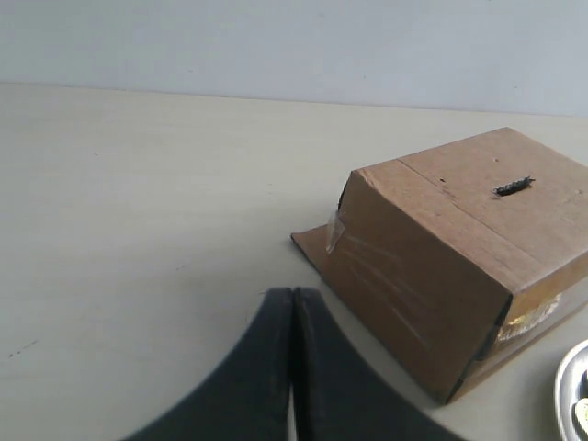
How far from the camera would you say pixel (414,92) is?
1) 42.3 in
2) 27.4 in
2

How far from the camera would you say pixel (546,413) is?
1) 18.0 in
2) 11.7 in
2

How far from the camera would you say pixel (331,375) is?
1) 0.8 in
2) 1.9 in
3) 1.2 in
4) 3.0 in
4

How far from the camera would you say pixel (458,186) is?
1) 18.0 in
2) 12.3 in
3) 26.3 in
2

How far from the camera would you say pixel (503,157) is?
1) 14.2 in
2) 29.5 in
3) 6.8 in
1

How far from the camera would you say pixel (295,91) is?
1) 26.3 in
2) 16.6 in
1

